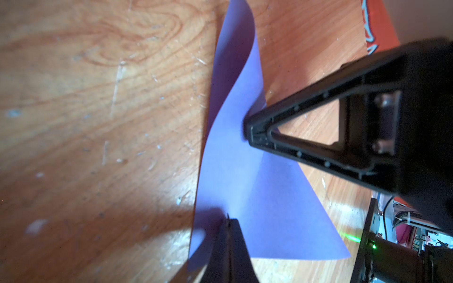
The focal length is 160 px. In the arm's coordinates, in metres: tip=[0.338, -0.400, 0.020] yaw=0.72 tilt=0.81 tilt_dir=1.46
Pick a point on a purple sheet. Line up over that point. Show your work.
Purple sheet: at (245, 191)
Spot straight below the gripper: (226, 226)
Gap right in the image ≈ 0.015 m
Gap up in the image ≈ 0.017 m
Image right, in the arm's axes = (cos(yaw), sin(yaw)) = (cos(0.72), sin(0.72)) = (0.752, 0.659)
Image up, in the arm's axes = (-sin(yaw), cos(yaw)) = (-0.659, 0.752)
Move = gap right × image right + gap up × image up = 0.015 × (0.752, 0.659) + 0.017 × (-0.659, 0.752) = (0.000, 0.023) m
Goal = tip + move = (0.338, -0.400) + (0.000, 0.023) = (0.338, -0.377) m
Distance to move = √(0.000² + 0.023²) = 0.023 m
Already lined up (within 0.02 m)? 0.023 ≥ 0.02, so no
